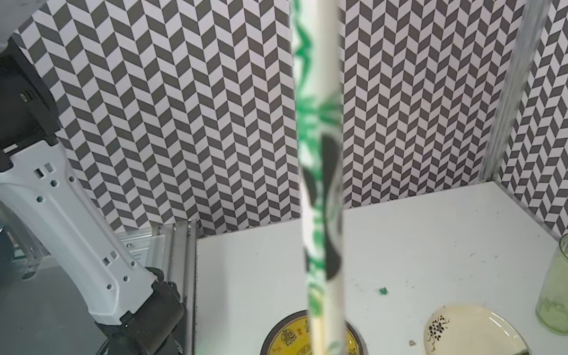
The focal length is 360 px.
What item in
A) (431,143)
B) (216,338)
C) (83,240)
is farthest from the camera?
(431,143)

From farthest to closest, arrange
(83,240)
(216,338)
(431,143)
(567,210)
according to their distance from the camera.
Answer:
(431,143) > (567,210) > (216,338) > (83,240)

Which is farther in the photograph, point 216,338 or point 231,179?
point 231,179

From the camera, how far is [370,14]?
61.5 cm

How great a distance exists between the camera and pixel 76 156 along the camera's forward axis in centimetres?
65.5

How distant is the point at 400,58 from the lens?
0.67 meters

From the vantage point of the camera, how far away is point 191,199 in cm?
73.8

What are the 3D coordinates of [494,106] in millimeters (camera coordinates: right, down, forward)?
(471, -147, 762)

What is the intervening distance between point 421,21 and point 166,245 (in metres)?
0.62

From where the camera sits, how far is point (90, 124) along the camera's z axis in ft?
2.08

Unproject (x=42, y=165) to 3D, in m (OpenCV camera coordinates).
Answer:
(-0.223, -0.009, 0.353)

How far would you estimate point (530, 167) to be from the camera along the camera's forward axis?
2.375 ft

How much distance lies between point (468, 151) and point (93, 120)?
0.78 metres

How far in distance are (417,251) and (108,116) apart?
1.997 feet

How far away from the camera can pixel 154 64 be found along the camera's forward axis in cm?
60.0

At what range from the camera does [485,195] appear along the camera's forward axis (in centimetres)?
82.1

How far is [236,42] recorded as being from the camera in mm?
602

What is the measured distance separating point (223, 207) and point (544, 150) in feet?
2.19

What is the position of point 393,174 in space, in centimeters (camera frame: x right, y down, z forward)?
(25.9, -0.4, 80.4)

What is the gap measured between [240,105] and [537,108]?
1.945ft

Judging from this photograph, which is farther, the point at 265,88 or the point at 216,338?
the point at 265,88

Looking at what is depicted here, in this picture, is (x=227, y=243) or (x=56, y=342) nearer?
(x=56, y=342)

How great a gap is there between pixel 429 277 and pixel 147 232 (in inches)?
22.23
